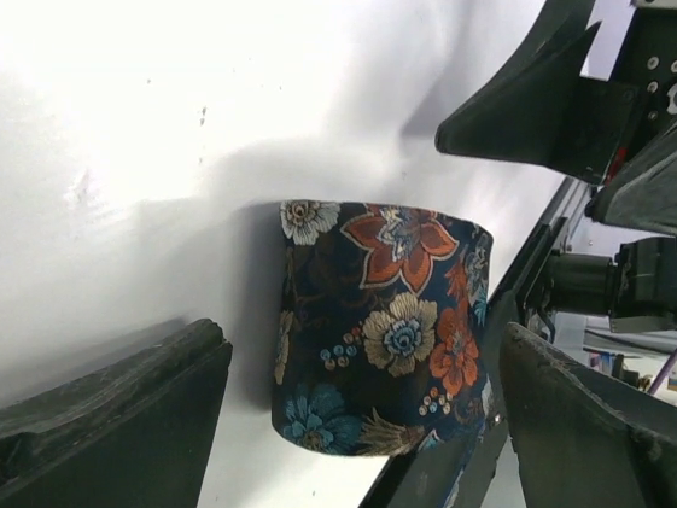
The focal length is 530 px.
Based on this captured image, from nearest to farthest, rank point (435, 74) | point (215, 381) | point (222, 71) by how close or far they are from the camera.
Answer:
point (215, 381)
point (222, 71)
point (435, 74)

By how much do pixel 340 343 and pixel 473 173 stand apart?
23.1 cm

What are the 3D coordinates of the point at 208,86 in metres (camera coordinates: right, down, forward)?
(-0.038, -0.049, 0.157)

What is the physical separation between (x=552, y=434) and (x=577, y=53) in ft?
0.715

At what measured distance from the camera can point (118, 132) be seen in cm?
13.5

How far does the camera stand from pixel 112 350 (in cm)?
13.7

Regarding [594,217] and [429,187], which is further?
[429,187]

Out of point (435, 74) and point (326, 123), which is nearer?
point (326, 123)

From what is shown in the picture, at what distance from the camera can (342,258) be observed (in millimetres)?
147

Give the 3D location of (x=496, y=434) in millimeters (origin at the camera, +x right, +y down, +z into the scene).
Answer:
(134, 153, 428)

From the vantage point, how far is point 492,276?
0.398m

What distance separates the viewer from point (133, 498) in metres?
0.096

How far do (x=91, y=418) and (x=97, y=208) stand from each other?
0.208 feet

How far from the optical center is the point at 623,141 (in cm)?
24.3

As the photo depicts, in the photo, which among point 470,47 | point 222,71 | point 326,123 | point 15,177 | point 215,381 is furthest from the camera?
point 470,47

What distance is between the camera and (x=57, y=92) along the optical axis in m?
0.122

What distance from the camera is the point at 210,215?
16.1cm

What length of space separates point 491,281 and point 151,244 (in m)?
0.304

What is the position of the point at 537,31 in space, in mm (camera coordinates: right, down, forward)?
(98, -109, 252)

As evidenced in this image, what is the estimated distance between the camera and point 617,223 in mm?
168

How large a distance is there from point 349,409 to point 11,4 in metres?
0.122

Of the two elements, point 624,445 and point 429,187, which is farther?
point 429,187

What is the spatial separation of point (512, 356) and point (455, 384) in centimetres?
2.9
